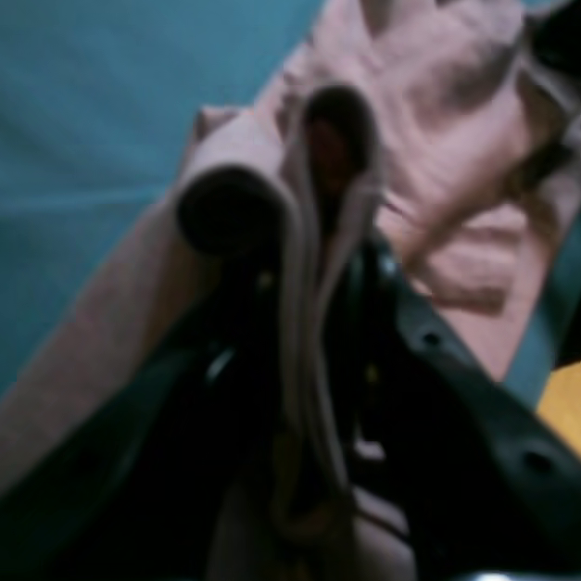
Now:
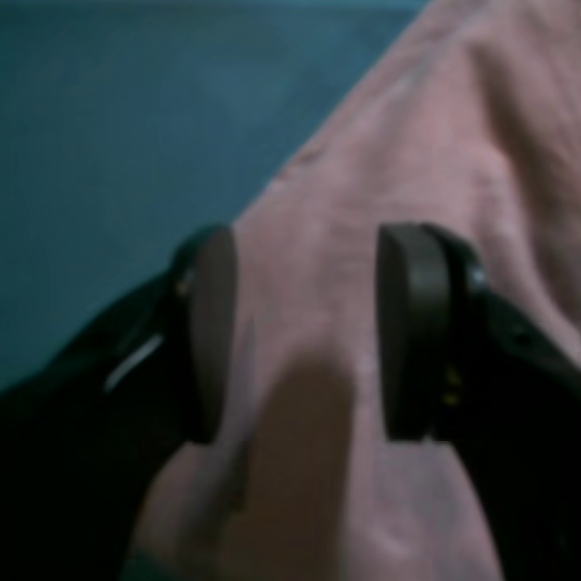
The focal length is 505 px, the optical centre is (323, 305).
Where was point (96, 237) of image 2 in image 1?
out of view
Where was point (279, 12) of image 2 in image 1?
[48, 220]
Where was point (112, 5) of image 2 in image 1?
out of view
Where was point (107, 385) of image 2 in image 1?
on the gripper
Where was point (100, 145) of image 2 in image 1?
out of view
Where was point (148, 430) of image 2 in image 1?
on the gripper
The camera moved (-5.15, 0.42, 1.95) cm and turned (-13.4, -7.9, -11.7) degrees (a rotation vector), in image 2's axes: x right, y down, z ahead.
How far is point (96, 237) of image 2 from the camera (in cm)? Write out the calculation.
In image 1: out of view, so can't triangulate
Depth by eye ≈ 16.1 cm
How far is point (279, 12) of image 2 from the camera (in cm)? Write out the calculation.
In image 1: (48, 220)
Lens distortion: small
With the camera's turn undone = (48, 220) rotated by (13.4, 7.9, 11.7) degrees = (149, 52)
Disparity in x = 149 - 279 = -130 px
Pixels from centre = 149 - 323 = -174 px
Depth = (focal length * move right - pixels from centre * move ahead) / disparity = (505 * (-5.15) - (-174) * 1.95) / (-130) = (-2600.75 - (-339.3)) / (-130) = -2261.45 / (-130) = 17.4 cm
